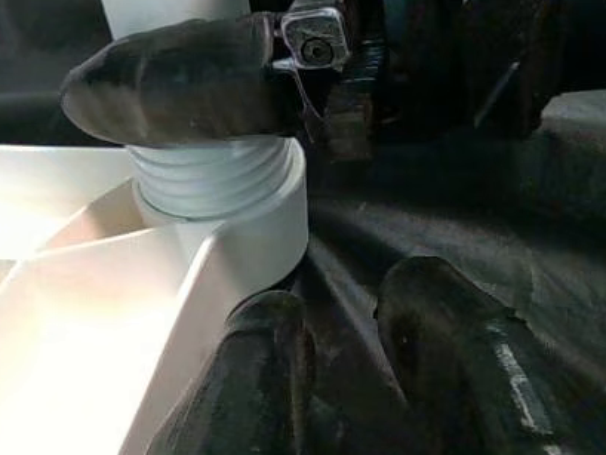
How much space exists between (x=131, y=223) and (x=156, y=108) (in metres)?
0.071

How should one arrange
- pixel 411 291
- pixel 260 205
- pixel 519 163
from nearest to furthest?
pixel 411 291 → pixel 260 205 → pixel 519 163

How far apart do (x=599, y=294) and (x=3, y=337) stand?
0.166 meters

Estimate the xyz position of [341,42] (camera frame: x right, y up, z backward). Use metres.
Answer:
(0.007, 0.032, -0.104)

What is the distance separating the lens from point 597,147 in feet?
0.683

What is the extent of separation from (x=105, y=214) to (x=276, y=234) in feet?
0.174

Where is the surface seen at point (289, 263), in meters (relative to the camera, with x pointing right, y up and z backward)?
(-0.004, -0.011, -0.184)

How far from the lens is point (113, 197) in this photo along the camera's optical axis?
0.600 feet

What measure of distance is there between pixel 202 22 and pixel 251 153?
3.8 centimetres

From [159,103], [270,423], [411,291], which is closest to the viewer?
[270,423]

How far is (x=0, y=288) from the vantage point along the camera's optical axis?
15.6 centimetres

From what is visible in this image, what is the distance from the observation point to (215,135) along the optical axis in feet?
0.422

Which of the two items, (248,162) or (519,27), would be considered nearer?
(519,27)

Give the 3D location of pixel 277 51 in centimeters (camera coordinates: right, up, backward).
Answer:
(-0.5, 3.3, -11.1)

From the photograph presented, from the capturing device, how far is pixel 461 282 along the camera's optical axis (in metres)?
0.089

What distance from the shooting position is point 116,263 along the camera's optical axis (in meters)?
0.166

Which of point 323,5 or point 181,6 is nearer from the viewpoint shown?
point 323,5

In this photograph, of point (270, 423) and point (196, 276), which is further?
point (196, 276)

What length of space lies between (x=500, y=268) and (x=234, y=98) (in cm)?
10.9

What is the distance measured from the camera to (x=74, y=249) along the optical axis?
0.534ft

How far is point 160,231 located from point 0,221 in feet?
0.255

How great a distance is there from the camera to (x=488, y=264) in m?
0.188

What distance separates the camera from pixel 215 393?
67 mm
